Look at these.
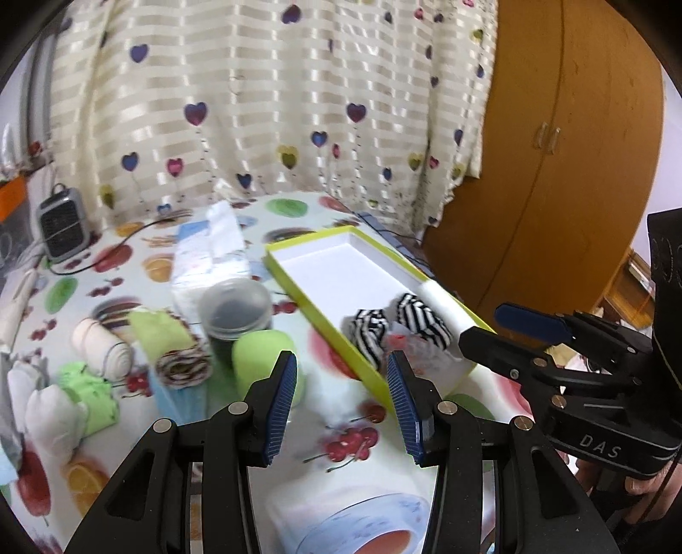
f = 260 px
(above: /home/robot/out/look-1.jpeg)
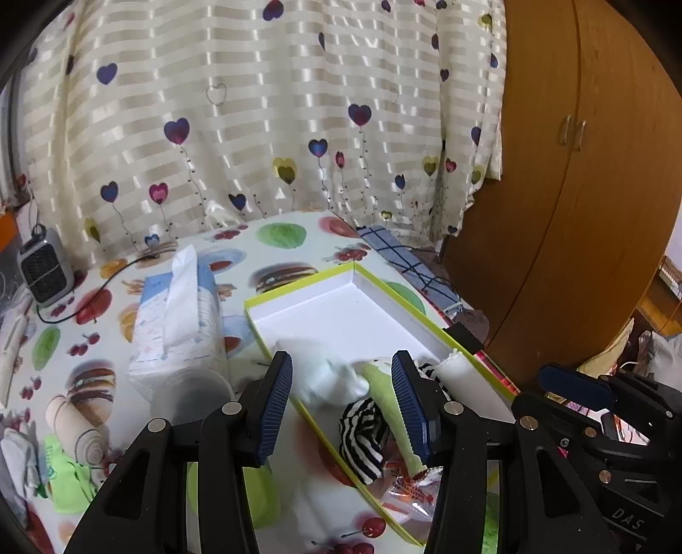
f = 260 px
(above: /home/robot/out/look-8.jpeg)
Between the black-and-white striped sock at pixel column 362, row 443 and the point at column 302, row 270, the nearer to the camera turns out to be the black-and-white striped sock at pixel column 362, row 443.
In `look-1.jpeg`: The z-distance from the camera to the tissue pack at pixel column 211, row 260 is 24 cm.
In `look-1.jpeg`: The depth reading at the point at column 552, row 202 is 62 cm.
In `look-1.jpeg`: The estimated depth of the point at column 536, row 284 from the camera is 75 cm.
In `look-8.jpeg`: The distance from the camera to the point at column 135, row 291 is 32 cm.
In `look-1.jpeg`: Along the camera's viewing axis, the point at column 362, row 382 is 24 cm out.
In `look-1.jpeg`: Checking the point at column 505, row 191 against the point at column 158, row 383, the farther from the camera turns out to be the point at column 505, row 191.
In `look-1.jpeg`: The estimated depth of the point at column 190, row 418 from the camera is 16 cm.
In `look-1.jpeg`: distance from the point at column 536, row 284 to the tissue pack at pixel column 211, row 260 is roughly 97 cm
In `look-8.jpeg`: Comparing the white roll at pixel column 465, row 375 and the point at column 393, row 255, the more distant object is the point at column 393, row 255.
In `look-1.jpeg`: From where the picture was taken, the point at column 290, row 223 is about 47 cm away.
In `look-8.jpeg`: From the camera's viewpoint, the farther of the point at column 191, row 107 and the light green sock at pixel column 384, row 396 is the point at column 191, row 107.
